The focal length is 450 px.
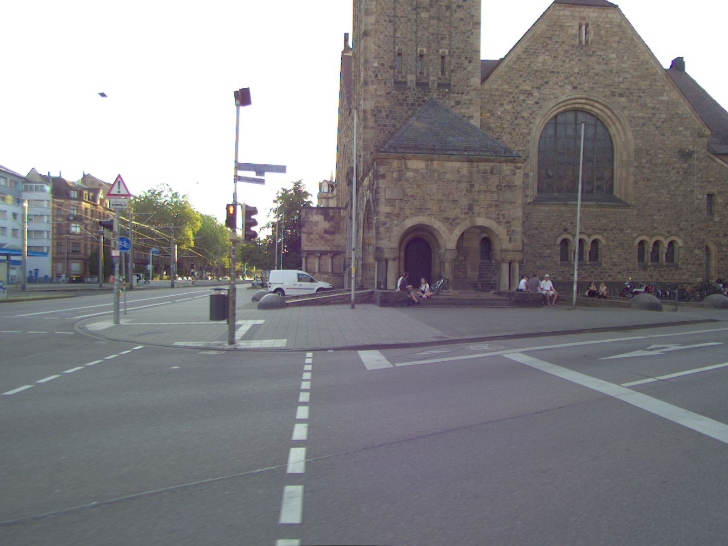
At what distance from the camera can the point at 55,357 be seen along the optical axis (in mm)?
7771

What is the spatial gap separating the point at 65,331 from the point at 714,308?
25586mm

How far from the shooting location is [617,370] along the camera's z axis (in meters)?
7.32

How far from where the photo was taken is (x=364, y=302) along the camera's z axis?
19.2 metres

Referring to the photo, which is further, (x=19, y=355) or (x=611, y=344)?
(x=611, y=344)

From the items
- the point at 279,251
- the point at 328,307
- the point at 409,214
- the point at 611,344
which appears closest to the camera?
the point at 611,344

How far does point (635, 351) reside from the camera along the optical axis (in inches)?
357

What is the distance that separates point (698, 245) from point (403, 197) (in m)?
22.7

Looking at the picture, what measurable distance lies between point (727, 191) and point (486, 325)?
29919mm

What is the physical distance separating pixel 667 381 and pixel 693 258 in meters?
29.9

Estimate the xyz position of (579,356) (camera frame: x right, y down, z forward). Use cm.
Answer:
(408, 153, 867)

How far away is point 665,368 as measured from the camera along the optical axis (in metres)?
7.49

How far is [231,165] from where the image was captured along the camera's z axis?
1046cm

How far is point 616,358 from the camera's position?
8.37 meters

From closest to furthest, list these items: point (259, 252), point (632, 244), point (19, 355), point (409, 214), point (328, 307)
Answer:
point (19, 355), point (328, 307), point (409, 214), point (632, 244), point (259, 252)

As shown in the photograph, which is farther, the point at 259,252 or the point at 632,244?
the point at 259,252

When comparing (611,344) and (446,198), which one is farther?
(446,198)

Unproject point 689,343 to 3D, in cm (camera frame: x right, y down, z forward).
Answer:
(716, 149, 1020)

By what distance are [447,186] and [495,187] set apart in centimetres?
231

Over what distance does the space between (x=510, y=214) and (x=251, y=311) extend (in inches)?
507

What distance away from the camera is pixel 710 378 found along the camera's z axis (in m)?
6.87

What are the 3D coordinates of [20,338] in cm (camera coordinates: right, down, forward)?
(-779, 143, 981)

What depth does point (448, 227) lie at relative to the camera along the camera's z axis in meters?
21.2
